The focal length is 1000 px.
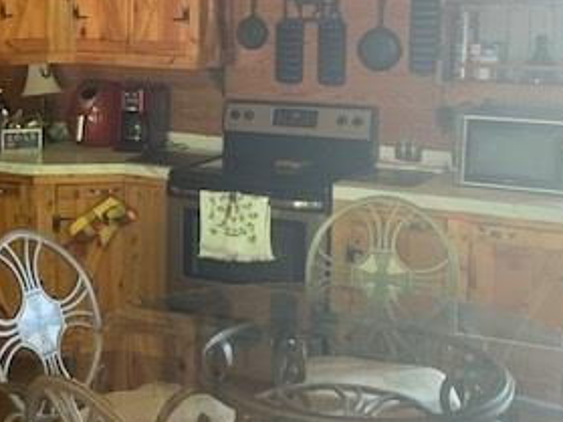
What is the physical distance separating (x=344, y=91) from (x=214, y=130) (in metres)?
0.68

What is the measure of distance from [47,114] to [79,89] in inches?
11.6

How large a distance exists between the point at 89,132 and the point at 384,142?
1426 millimetres

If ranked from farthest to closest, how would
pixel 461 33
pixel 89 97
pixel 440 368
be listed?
1. pixel 89 97
2. pixel 461 33
3. pixel 440 368

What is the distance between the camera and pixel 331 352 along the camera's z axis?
2.79m

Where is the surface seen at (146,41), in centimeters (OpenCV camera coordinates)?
(-63, -79, 460)

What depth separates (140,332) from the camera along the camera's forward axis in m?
2.90

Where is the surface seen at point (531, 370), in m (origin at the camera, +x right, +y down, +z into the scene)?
(0.62, 0.40, 2.63)

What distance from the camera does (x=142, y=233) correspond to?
14.5 feet

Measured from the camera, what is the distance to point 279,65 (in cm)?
466

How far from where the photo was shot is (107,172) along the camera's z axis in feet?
14.3

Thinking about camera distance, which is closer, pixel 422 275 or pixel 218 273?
pixel 422 275

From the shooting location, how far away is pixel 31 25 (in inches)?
180

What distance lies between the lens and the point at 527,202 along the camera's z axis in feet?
12.4

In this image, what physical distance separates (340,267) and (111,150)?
63.1 inches

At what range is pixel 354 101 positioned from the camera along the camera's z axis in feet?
15.0

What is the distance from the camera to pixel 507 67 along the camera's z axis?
4.10 metres

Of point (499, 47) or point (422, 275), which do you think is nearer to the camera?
point (422, 275)

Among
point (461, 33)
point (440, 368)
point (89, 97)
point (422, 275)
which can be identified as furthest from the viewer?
point (89, 97)

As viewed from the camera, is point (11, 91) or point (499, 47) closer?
point (499, 47)

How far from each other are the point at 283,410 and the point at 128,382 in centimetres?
66

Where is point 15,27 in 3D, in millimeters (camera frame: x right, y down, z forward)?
(-1217, -840, 4458)

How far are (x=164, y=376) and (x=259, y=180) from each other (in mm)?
1628
